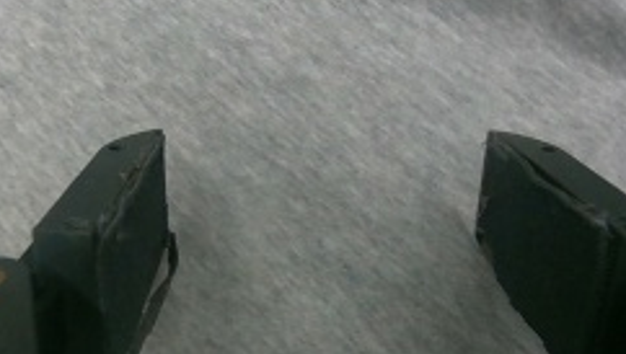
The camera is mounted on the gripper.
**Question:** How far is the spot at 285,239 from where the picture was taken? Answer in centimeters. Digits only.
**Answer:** 11

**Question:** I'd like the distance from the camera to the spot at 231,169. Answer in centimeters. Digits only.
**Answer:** 11

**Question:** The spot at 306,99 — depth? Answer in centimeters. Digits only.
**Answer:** 12

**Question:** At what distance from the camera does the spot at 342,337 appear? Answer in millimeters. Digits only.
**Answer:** 103

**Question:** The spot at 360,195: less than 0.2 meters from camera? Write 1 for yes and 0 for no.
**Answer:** 1

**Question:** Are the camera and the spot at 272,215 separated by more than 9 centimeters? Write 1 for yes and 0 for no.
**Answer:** 1

